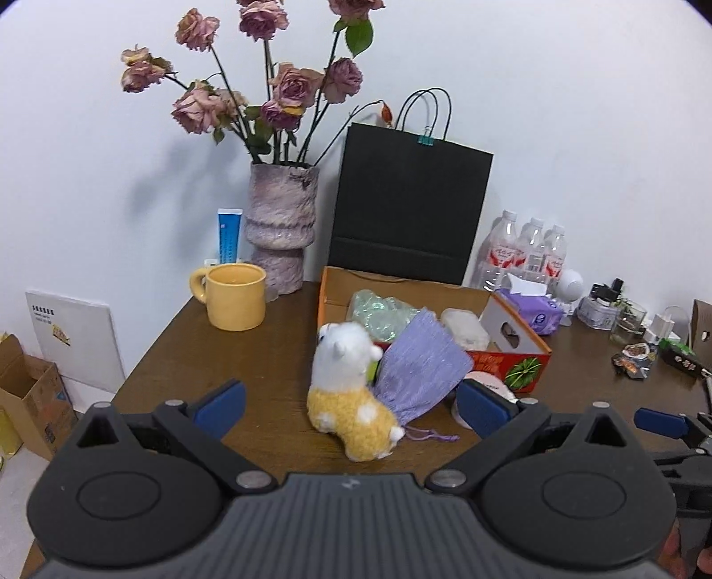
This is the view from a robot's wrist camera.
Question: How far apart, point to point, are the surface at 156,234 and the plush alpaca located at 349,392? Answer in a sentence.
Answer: The 3D distance between the surface at 156,234 and the plush alpaca located at 349,392 comes to 63.2 centimetres.

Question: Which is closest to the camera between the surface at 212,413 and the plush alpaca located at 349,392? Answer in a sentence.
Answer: For the surface at 212,413 versus the plush alpaca located at 349,392, closer to the camera is the surface at 212,413.

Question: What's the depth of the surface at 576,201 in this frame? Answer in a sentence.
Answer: Measured from the camera, the surface at 576,201 is 66.1 centimetres away.

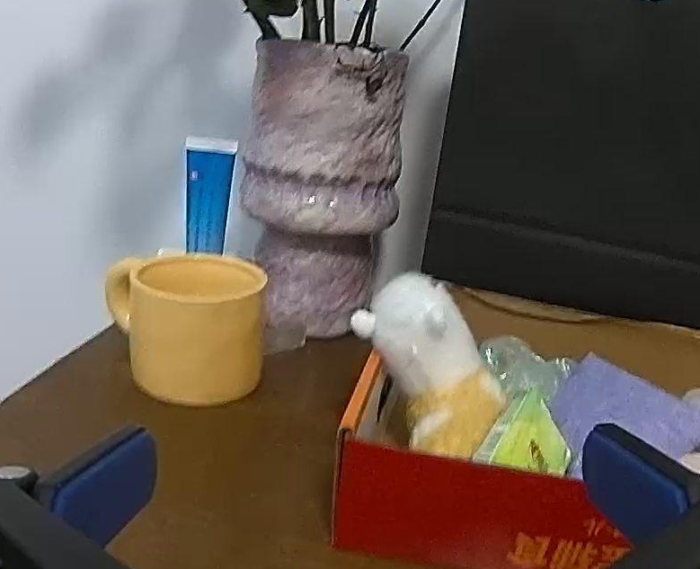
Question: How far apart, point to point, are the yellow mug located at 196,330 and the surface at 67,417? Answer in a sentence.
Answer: The 3D distance between the yellow mug located at 196,330 and the surface at 67,417 comes to 10.3 centimetres.

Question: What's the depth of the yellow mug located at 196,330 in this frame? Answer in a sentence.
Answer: Measured from the camera, the yellow mug located at 196,330 is 42.2 centimetres away.

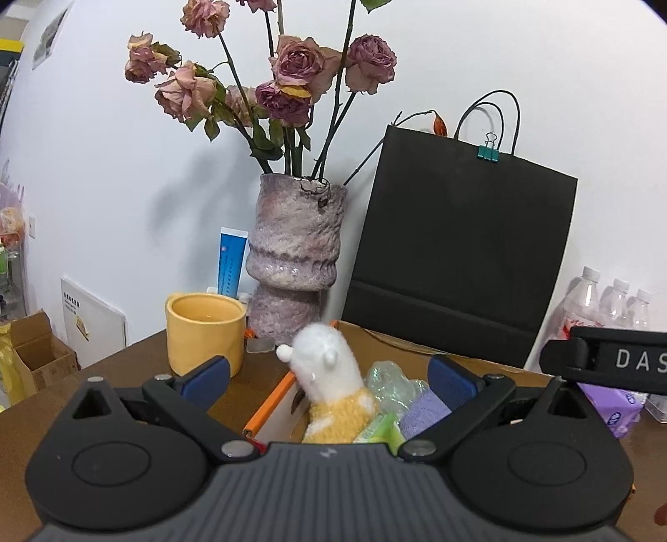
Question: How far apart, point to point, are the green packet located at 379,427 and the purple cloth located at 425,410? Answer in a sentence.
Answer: The 3D distance between the green packet located at 379,427 and the purple cloth located at 425,410 comes to 8.0 centimetres.

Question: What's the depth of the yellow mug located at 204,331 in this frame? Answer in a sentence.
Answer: Measured from the camera, the yellow mug located at 204,331 is 30.5 centimetres away.

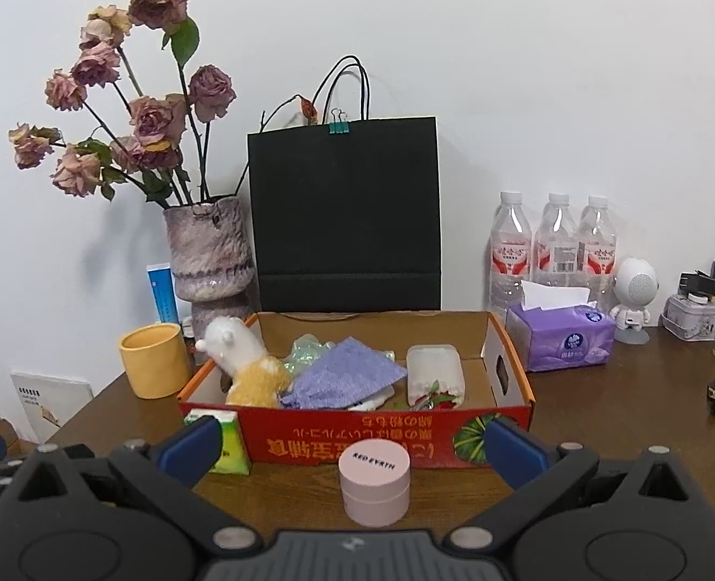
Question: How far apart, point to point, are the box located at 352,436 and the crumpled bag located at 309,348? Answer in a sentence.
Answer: The 3D distance between the box located at 352,436 and the crumpled bag located at 309,348 comes to 18.4 centimetres.

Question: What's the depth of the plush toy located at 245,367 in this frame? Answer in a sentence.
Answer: Measured from the camera, the plush toy located at 245,367 is 42.0 centimetres away.

